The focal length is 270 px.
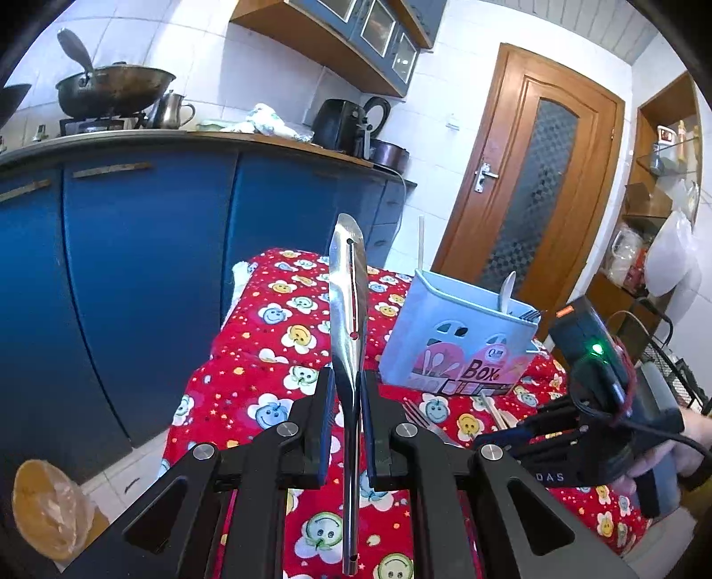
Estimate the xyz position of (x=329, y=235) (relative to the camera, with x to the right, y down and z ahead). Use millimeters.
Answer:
(-77, -263, 1012)

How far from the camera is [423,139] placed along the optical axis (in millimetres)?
1392

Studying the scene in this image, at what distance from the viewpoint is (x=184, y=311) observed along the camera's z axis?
1.890ft

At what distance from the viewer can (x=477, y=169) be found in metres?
1.290

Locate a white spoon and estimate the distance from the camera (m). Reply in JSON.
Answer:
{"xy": [507, 292], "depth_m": 0.292}

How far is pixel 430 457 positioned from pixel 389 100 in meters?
1.887

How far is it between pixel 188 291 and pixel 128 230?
8.84 inches

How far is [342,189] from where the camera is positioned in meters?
0.927

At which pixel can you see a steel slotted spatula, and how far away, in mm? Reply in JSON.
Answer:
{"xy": [348, 303], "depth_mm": 133}

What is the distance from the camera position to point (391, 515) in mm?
152

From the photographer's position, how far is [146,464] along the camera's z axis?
53.7 centimetres

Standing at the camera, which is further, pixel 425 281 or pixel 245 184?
pixel 245 184

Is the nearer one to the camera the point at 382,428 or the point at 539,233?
the point at 382,428

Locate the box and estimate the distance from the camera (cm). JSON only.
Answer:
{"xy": [459, 339], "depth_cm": 25.3}

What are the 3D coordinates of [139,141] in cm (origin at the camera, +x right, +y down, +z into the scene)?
(-34.7, -26.9, 29.2)

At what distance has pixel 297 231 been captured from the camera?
0.827 metres

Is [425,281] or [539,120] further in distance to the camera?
[539,120]

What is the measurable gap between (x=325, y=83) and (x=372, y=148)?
47.4cm

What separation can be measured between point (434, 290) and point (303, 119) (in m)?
1.375

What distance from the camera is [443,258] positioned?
5.074ft
